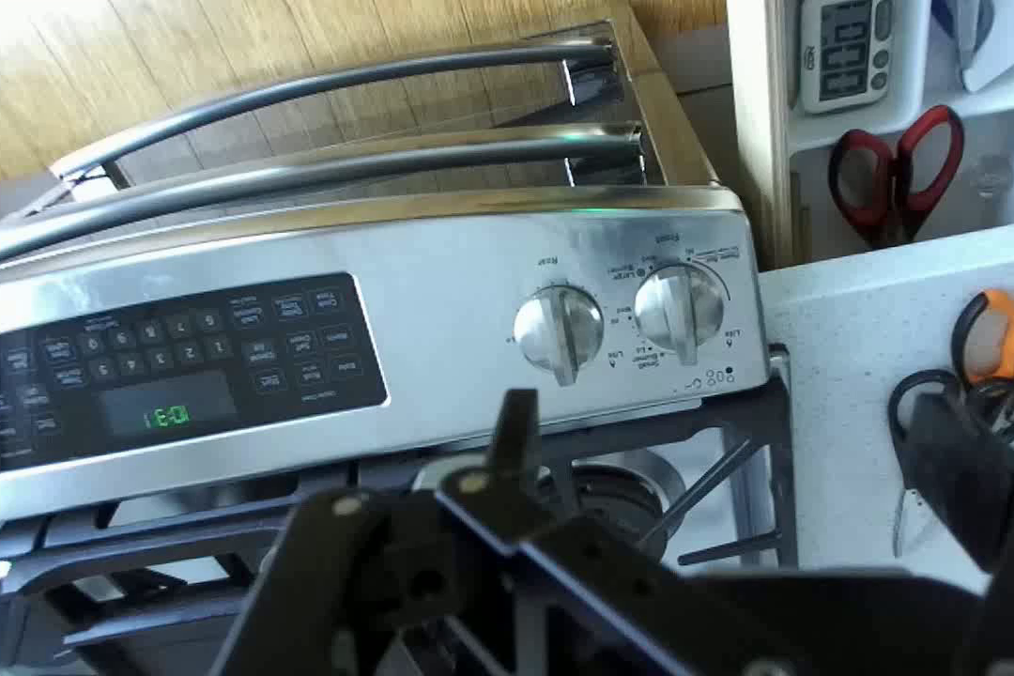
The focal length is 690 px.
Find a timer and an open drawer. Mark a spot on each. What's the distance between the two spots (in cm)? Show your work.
Timer: at (844, 52), depth ≈ 46.6 cm
Open drawer: at (761, 121), depth ≈ 44.2 cm
Difference in the image plane ≈ 8.2 cm
Depth difference = 46.6 − 44.2 = 2.4 cm
Straight-line distance = √(difference in the image plane² + depth difference²) = √(8.2² + 2.4²) = 8.5 cm
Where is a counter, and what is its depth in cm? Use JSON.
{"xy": [831, 357], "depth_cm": 44.1}
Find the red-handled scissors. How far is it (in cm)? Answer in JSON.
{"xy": [896, 182], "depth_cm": 49.4}
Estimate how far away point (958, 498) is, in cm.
13.8
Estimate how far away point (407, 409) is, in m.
0.418
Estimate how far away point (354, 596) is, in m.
0.091
